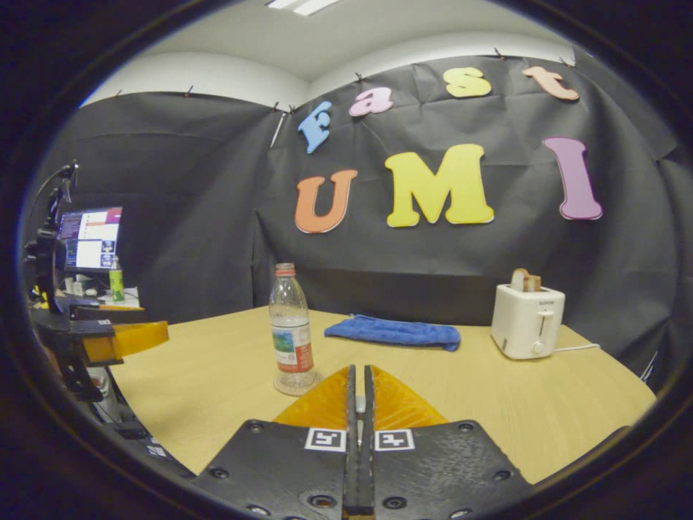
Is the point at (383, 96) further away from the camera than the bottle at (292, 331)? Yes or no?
Yes.
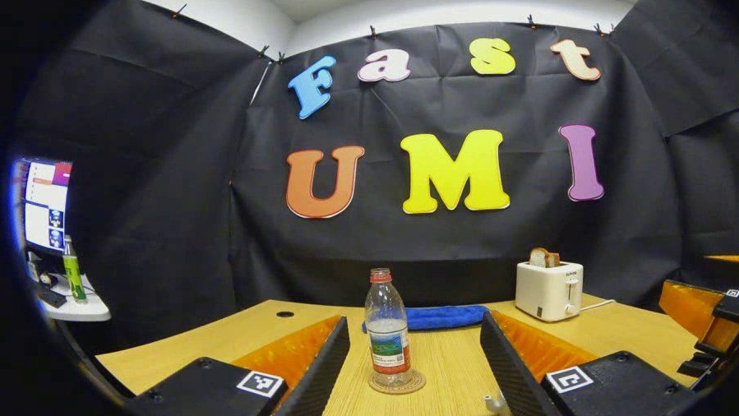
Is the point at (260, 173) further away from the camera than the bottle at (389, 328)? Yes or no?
Yes.
